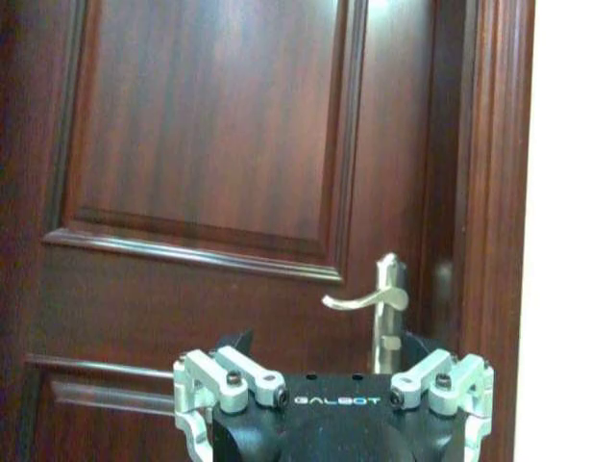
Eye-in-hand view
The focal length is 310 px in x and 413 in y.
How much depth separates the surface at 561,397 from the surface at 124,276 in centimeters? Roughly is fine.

7 centimeters

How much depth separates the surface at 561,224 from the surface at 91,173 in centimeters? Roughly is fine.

6 centimeters

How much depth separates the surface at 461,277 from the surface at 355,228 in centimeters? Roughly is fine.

10 centimeters

